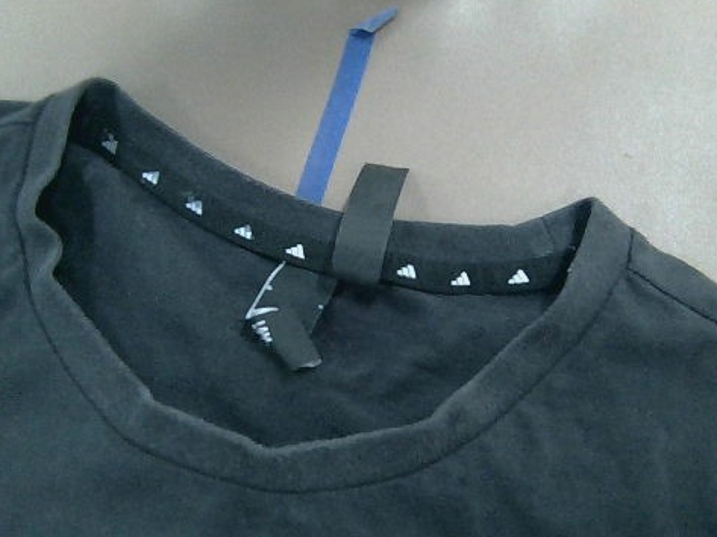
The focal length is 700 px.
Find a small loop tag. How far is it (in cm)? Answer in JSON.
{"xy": [364, 223], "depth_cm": 22.8}
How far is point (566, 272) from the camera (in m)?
0.23
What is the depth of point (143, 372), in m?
0.23
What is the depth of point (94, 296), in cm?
23.9
